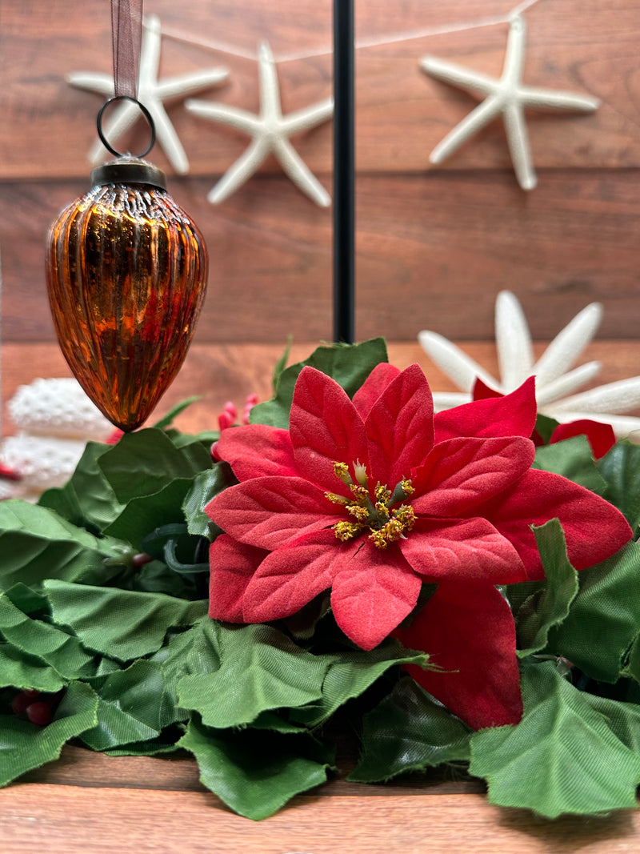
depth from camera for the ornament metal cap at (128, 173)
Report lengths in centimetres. Around 31.0 cm.
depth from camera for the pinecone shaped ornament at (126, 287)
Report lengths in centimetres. Around 29.9 cm.
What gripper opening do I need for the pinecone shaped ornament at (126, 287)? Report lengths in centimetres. Around 4.6 cm.
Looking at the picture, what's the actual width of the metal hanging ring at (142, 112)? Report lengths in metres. Around 0.017 m.
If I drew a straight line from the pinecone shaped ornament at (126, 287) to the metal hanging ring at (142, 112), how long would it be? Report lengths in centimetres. Around 5.4 cm.
